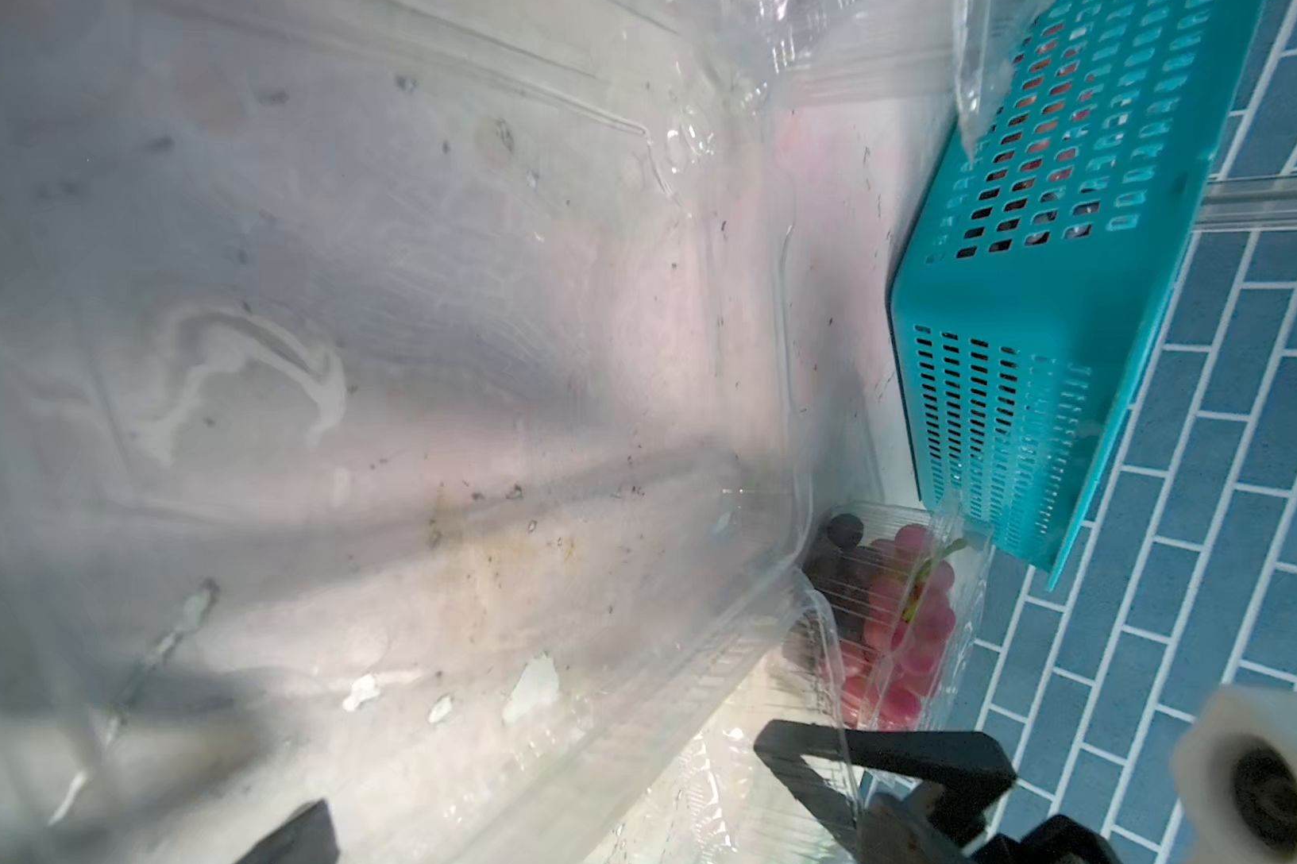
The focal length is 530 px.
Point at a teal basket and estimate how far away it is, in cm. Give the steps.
Location: (1040, 260)
Opposite edges: (925, 201), (1168, 291)
Size in the image = sqrt((1168 - 925)**2 + (291 - 201)**2) = 259 px
Real size ~ 11.9 cm
Distance from the camera = focal length * real size / size in the image = 530 * 11.9 / 259 = 24.4 cm
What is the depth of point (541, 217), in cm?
11.7
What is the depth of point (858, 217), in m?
0.237
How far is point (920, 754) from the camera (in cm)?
18.5
